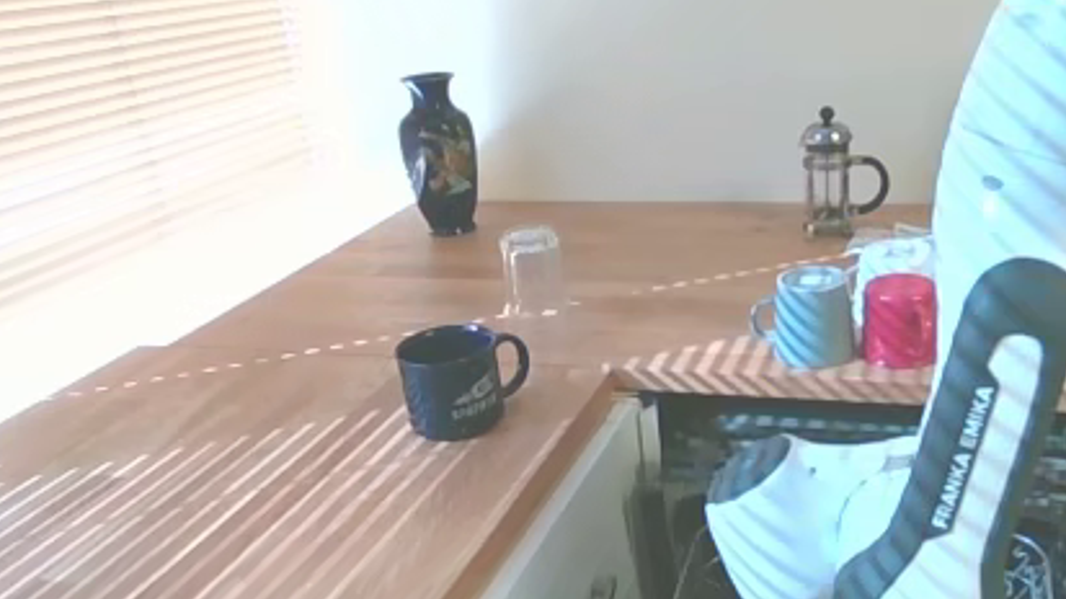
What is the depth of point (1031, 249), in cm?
53.7
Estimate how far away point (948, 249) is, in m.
0.564
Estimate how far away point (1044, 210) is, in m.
0.537
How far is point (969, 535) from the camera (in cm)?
55.7
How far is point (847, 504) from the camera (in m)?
0.666
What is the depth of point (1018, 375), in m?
0.535
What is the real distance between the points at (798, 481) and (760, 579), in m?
0.071
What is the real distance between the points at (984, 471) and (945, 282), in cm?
10.3
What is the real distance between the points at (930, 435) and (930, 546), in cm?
6.2
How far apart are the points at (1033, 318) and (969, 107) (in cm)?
11.9
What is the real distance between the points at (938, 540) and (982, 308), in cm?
13.0
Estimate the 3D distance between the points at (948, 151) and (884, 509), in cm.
21.6
